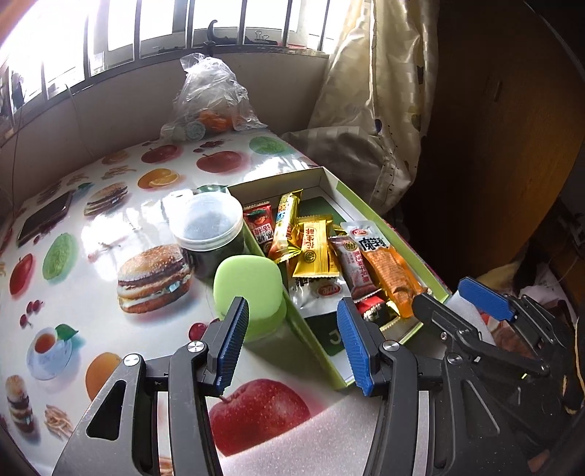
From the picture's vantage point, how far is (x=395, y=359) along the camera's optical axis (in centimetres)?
6.7

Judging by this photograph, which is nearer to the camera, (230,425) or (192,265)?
(230,425)

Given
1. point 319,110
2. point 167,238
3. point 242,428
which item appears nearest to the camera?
point 242,428

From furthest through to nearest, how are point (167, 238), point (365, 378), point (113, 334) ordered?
point (167, 238) → point (113, 334) → point (365, 378)

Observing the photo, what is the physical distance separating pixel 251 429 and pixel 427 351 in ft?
0.588

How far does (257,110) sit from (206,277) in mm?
571

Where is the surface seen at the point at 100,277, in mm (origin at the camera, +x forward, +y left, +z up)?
(193, 225, -37)

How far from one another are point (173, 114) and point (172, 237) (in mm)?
321

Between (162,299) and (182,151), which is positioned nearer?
(162,299)

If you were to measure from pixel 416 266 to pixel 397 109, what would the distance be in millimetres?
514

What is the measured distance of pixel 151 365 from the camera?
0.066 m

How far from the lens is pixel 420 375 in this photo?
0.203 feet

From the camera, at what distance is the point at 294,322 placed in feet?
0.603

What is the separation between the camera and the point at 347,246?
0.726ft

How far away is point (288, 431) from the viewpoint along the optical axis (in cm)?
13.1

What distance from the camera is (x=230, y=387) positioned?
0.153 meters

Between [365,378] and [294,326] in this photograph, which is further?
[294,326]

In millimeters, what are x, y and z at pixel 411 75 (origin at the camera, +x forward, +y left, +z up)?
(412, -327, 463)

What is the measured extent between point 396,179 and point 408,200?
296 millimetres

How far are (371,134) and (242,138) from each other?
0.383m

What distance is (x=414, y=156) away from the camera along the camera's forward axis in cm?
55.3

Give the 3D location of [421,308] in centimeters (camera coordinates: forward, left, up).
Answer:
(12.5, -8.5, -4.0)

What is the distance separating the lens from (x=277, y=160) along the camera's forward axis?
1.253ft
